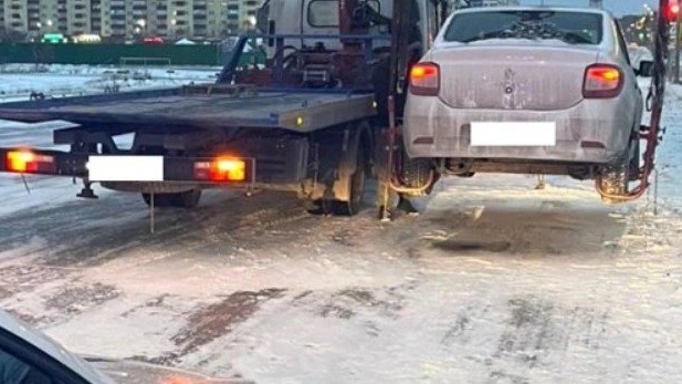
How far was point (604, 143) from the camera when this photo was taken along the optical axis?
287 inches

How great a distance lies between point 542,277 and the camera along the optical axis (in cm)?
714

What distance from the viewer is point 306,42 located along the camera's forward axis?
1093 centimetres

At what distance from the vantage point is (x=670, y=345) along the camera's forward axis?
5.60m

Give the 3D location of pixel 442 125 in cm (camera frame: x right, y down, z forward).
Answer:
(77, -51, 750)

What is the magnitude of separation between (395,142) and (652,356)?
3514mm

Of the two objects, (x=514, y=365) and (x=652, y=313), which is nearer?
(x=514, y=365)

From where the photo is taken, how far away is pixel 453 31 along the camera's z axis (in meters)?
8.60

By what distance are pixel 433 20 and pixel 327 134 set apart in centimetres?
347

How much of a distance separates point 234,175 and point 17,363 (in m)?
5.33

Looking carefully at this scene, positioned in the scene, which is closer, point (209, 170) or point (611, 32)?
point (209, 170)

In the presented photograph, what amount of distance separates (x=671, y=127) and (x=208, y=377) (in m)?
20.1

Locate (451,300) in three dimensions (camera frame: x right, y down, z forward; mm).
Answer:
(698, 688, 6390)

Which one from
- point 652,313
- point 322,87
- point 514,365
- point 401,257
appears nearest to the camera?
point 514,365

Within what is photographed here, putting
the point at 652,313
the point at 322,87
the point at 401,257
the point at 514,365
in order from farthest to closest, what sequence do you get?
the point at 322,87 → the point at 401,257 → the point at 652,313 → the point at 514,365

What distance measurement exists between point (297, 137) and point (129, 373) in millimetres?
5018

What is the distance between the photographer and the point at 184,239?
807cm

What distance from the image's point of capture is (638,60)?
30.7 feet

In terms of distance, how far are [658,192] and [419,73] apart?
191 inches

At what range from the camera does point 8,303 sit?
19.5 feet

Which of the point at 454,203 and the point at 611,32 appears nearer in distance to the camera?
the point at 611,32

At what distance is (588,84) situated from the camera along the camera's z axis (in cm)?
727

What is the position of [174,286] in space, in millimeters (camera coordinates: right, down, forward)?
(-1128, 634, 6523)
